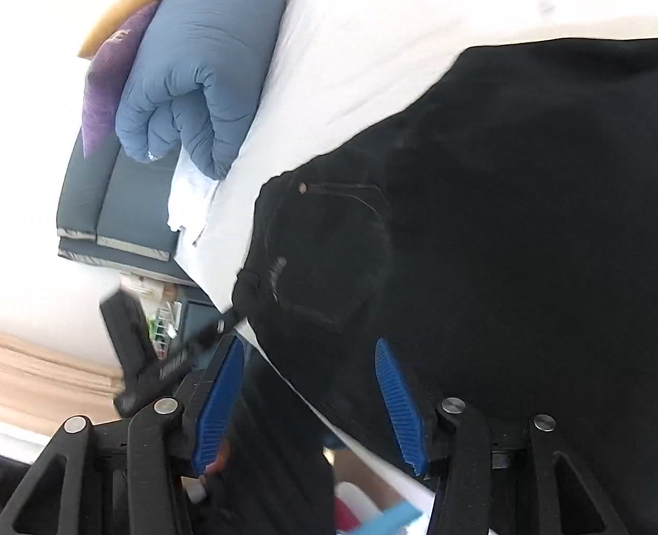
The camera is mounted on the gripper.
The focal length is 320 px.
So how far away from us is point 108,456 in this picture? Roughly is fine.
about 60 mm

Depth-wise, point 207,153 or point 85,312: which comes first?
point 207,153

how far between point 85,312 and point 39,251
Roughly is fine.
about 431 mm

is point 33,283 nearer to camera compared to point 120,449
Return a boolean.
false

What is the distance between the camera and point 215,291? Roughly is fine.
about 783 mm

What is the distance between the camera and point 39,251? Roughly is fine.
about 1193 mm

